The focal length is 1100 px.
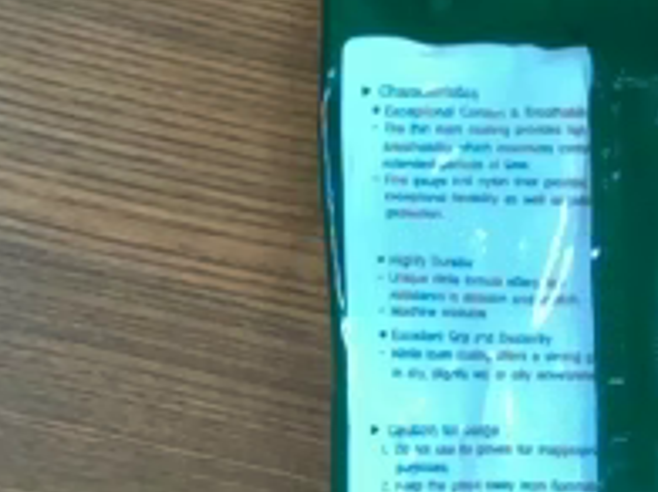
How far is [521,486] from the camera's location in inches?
8.88

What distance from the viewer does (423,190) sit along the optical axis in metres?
0.231

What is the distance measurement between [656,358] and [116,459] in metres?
0.112

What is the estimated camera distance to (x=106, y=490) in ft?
0.740

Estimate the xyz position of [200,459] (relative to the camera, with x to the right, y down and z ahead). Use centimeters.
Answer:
(-2.7, 4.5, 23.0)

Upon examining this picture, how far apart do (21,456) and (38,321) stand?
0.028 metres

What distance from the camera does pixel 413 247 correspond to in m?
0.229

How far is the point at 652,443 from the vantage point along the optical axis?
0.230 metres

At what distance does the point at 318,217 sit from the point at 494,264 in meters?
0.038

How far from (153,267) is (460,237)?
0.210 ft

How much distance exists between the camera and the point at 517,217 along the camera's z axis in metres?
0.232

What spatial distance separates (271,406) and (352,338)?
0.079 feet

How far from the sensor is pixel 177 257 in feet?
0.761

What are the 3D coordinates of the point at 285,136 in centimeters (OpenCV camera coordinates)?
(-1.0, -2.4, 23.9)

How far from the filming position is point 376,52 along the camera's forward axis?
9.24 inches

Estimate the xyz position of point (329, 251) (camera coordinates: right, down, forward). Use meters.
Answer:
(-0.001, 0.001, 0.229)

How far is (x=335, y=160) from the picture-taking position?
231 millimetres

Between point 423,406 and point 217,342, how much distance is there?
4.4cm
